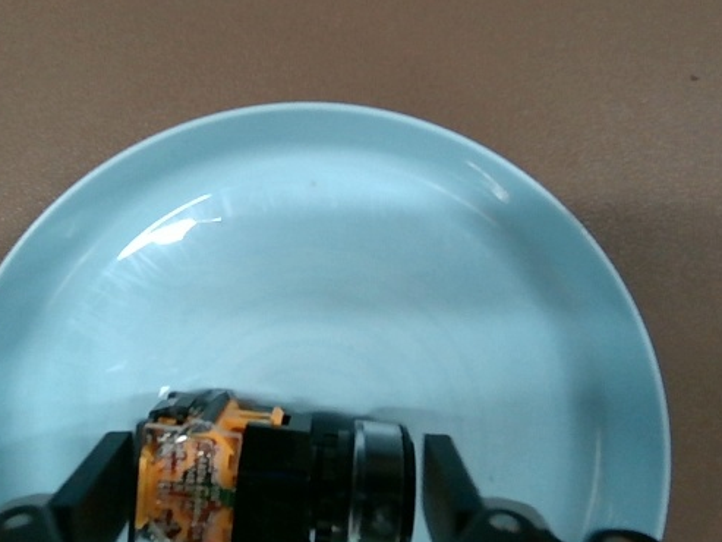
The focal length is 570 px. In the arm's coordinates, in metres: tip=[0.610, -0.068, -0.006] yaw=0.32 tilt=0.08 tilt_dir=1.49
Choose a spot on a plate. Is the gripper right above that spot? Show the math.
Plate: at (303, 255)
Where the gripper would land: (278, 472)
Offset right in the image ~ 0.009 m
Offset up in the image ~ 0.063 m
Image right, in the arm's axes = (cos(yaw), sin(yaw)) = (cos(0.32), sin(0.32)) = (0.949, 0.315)
Image up, in the arm's axes = (-sin(yaw), cos(yaw)) = (-0.315, 0.949)
Move = offset right * image right + offset up * image up = 0.009 * (0.949, 0.315) + 0.063 * (-0.315, 0.949) = (-0.011, 0.063) m
Goal = tip + move = (0.610, -0.068) + (-0.011, 0.063) = (0.599, -0.005) m
Distance to move = sqrt((-0.011)**2 + 0.063**2) = 0.064 m
Lined up (within 0.02 m)? 0.064 >= 0.02, so no
